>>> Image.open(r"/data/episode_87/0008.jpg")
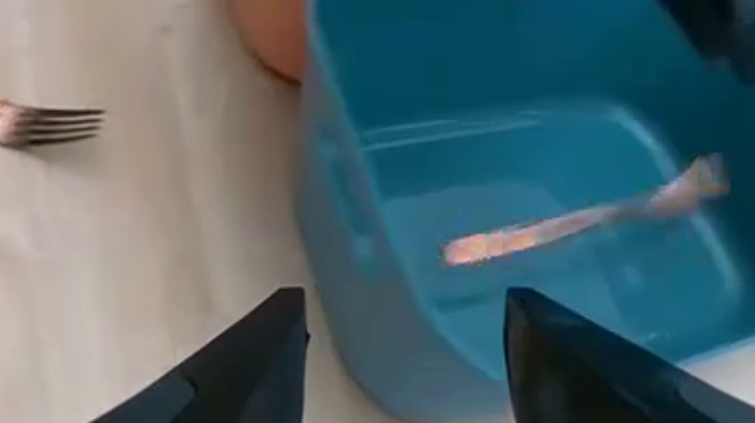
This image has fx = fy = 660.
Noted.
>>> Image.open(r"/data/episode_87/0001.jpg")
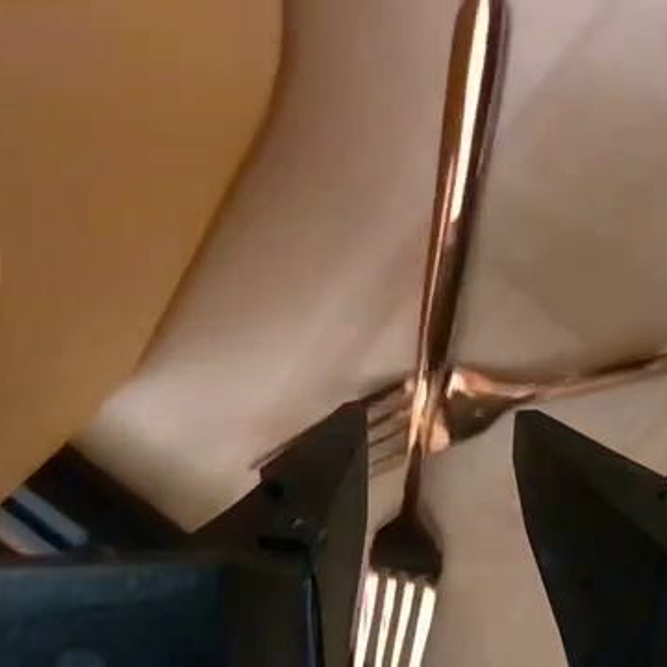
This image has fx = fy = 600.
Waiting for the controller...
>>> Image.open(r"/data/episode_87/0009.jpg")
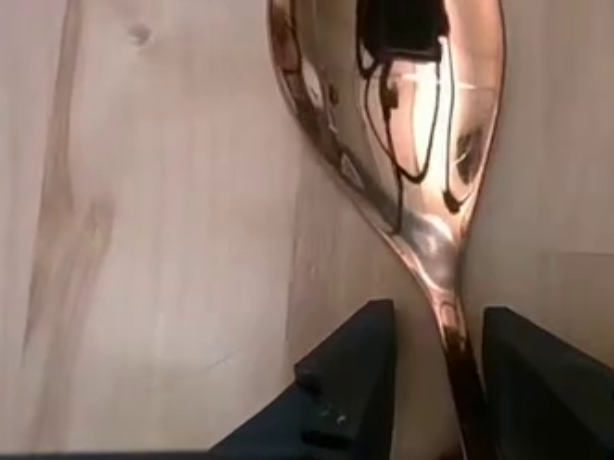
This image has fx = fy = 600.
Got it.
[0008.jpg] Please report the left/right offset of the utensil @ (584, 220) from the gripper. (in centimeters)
right: 12.1 centimeters
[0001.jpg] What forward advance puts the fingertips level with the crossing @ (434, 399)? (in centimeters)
approximately 4.5 centimeters
